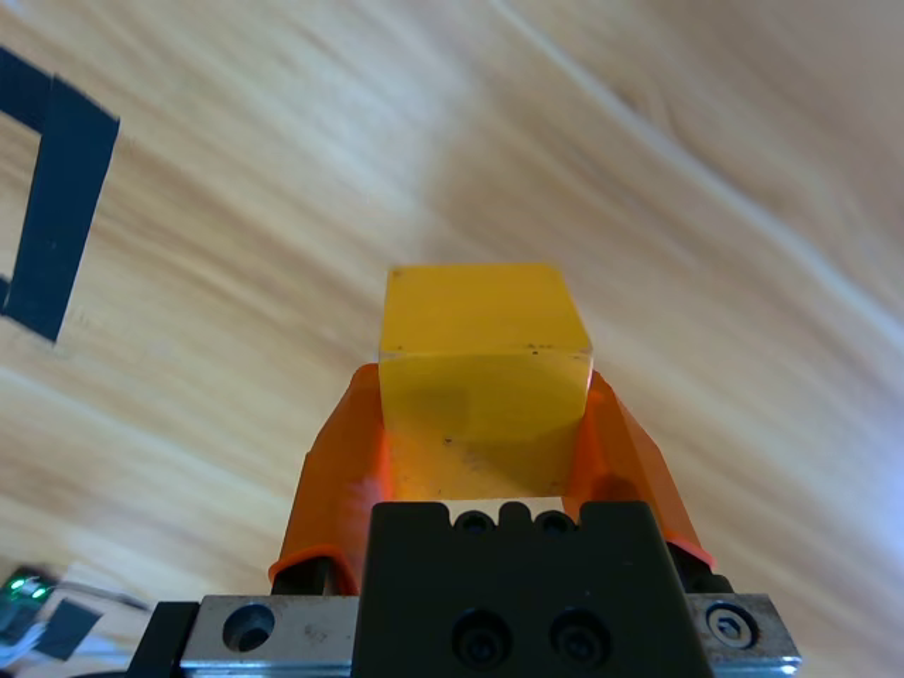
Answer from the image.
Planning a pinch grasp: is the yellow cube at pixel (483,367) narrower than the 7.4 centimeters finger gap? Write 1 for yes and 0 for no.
1
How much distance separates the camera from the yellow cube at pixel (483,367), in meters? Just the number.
0.111
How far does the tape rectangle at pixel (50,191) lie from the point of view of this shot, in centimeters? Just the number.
17.8
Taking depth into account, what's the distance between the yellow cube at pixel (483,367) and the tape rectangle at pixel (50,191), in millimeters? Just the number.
162
